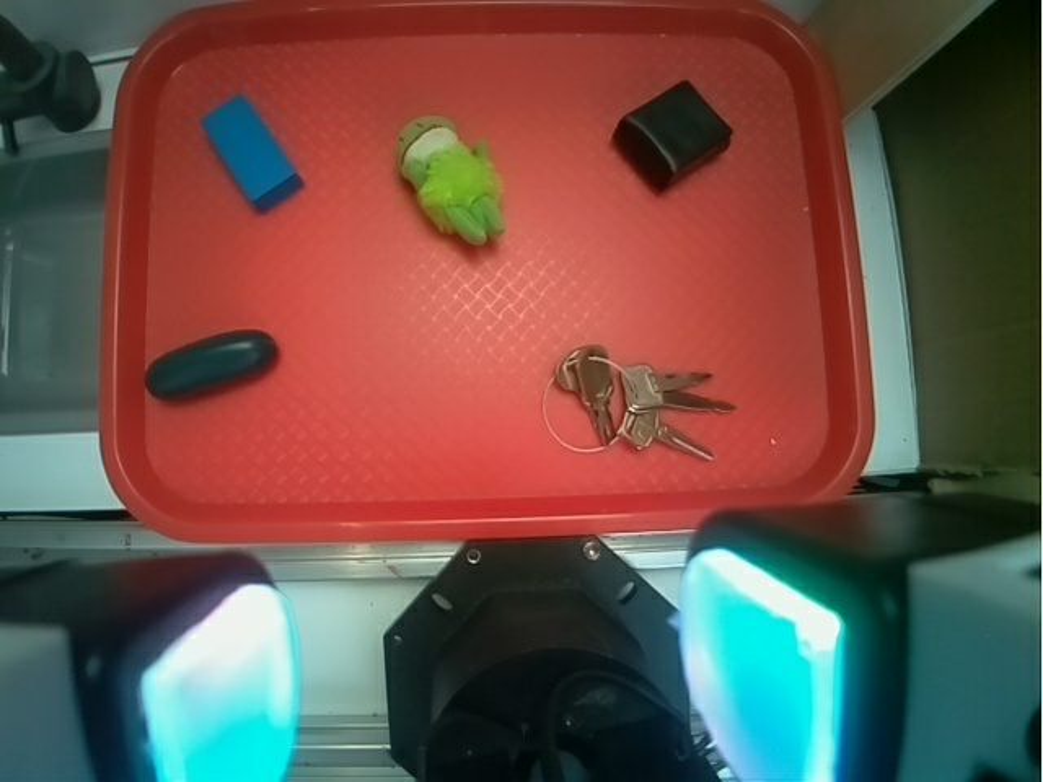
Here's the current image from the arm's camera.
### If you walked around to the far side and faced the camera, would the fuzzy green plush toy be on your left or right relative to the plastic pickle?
left

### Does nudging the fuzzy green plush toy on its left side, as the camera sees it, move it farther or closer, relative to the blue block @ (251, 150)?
farther

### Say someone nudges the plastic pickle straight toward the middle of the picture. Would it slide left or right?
right

